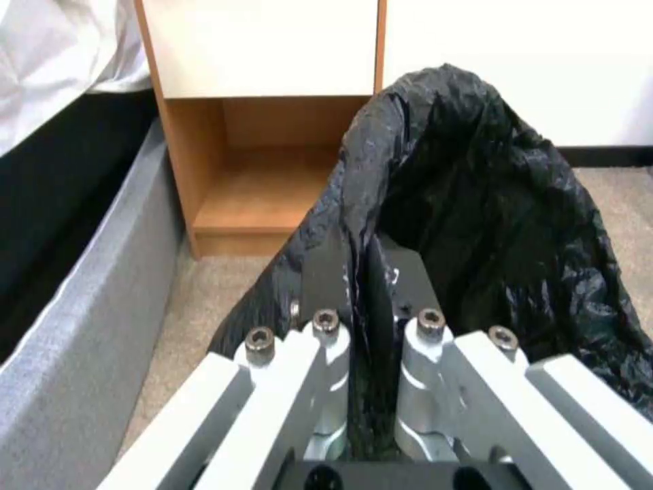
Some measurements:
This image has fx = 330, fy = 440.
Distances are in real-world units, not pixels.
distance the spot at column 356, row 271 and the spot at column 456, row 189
about 112 mm
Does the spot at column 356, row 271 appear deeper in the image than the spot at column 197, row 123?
no
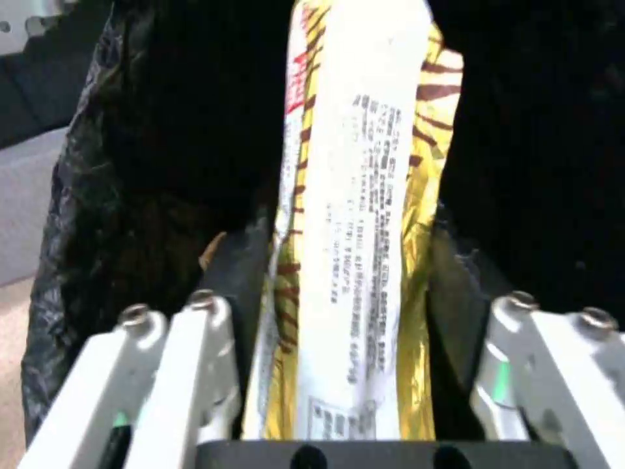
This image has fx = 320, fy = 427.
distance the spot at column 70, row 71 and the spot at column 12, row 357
about 348 mm
